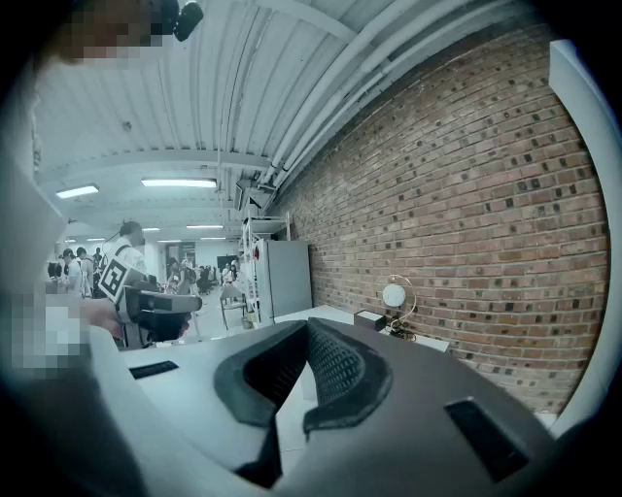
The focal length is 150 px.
Query: How far back from the lens is pixel column 324, row 304?
Result: Somewhere near 1.60 m.
Query: How much further from the lens than pixel column 247, row 207 is pixel column 237, row 215?
Result: About 1.27 m further away.
Query: How far off is pixel column 293, row 177 from whoever took this picture?
Result: About 2.22 m from the camera.
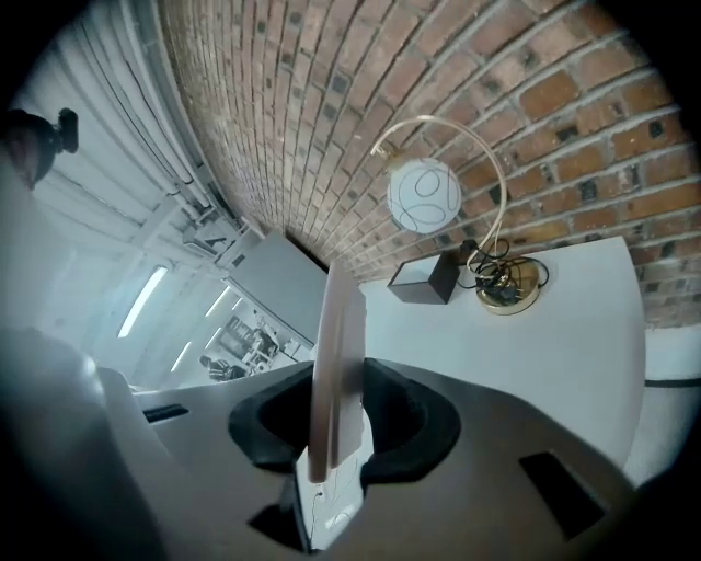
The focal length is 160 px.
Query: How far back from the lens is pixel column 400, row 306?
Result: Somewhere near 0.61 m.
Query: How much further from the lens than pixel column 348, row 142 is pixel column 232, row 301?
Result: About 3.89 m further away.
Query: How far off is pixel column 297, row 260 from whoever took this picture?
Result: About 1.22 m from the camera.
